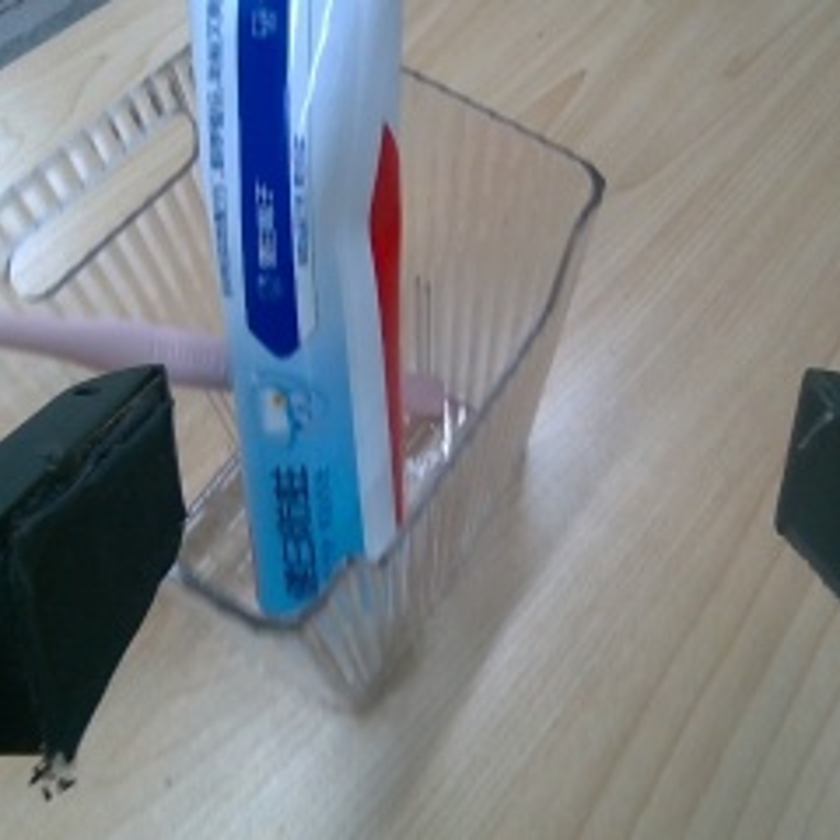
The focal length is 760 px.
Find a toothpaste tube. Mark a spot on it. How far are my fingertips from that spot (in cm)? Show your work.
Where the fingertips would meet: at (501, 433), depth ≈ 11.2 cm
Toothpaste tube: at (292, 57), depth ≈ 13.5 cm
Ahead = object depth - fingertip depth = 13.5 - 11.2 = 2.3 cm
Right of the fingertips ≈ -3.5 cm
Down from the fingertips ≈ -6.6 cm
Straight-line distance = sqrt(ahead^2 + right^2 + down^2) = sqrt(2.3^2 + (-3.5)^2 + (-6.6)^2) = 7.8 cm
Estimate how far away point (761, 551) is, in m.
0.221
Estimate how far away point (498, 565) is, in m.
0.220
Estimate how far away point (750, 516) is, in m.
0.227
